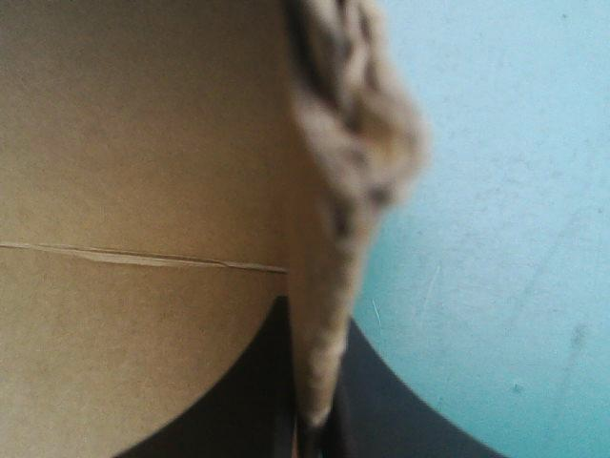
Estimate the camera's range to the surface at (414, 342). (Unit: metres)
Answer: 0.225 m
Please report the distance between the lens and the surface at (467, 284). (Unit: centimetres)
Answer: 22.1 cm
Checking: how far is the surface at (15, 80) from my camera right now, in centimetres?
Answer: 21.1 cm
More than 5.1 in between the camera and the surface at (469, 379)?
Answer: yes
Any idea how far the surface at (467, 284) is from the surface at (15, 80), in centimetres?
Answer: 22.4 cm
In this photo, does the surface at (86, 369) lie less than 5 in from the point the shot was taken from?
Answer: no
